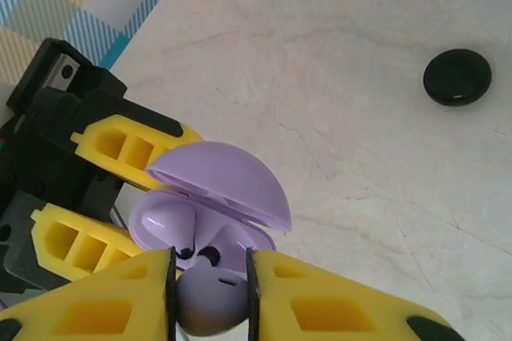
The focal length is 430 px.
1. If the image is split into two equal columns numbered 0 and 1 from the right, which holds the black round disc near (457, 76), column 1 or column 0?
column 0
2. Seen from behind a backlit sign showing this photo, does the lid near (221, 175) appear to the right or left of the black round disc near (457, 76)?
right
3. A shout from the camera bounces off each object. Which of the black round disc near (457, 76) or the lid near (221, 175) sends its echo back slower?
the black round disc
